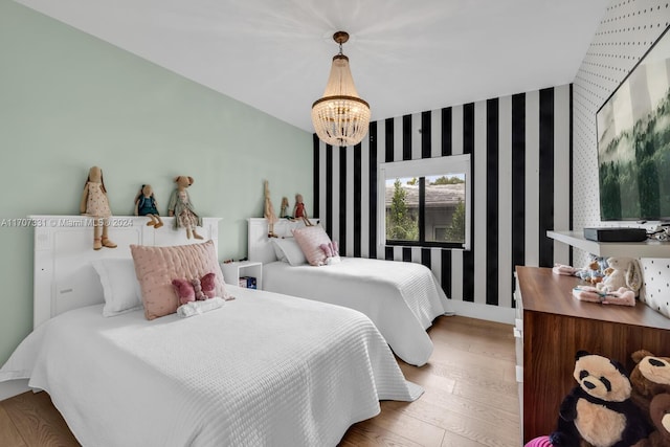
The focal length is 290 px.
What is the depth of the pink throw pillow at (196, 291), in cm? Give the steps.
Edge pixels: (174, 292), (216, 284)
Real span ≈ 26.6 cm
Span in the image = sqrt((216 - 174)^2 + (292 - 284)^2) = 43 px
Distance = focal length * real span / span in the image = 290 * 26.6 / 43 = 179.4 cm
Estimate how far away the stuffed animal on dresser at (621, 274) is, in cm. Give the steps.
Edge pixels: (596, 284), (641, 284)
Real span ≈ 21.9 cm
Span in the image = 641 - 596 = 45 px
Distance = focal length * real span / span in the image = 290 * 21.9 / 45 = 141.1 cm
